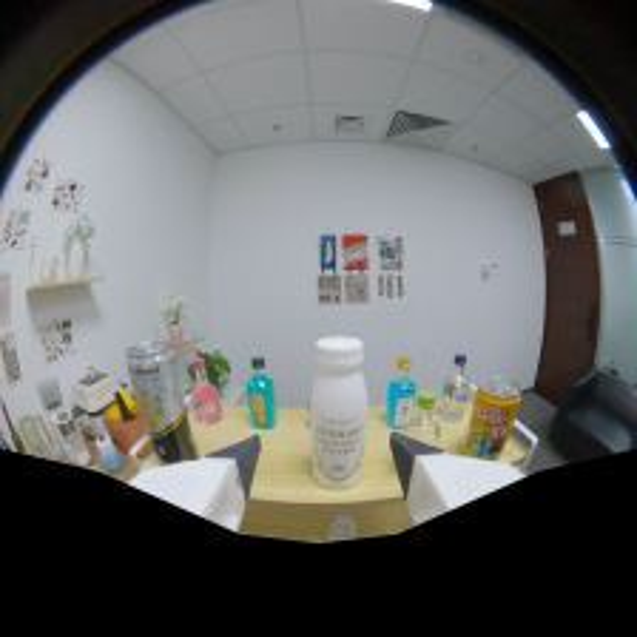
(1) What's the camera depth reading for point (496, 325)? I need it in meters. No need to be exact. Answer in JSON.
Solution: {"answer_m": 2.0}
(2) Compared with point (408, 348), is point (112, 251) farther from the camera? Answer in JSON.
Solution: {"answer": false}
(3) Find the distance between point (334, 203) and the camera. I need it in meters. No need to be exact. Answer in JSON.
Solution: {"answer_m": 1.9}
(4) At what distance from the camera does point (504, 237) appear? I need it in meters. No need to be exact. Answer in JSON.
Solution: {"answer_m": 1.9}
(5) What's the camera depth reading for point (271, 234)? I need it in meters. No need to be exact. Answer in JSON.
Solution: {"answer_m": 2.0}
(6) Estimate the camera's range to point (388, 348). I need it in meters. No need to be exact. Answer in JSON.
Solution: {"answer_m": 2.1}
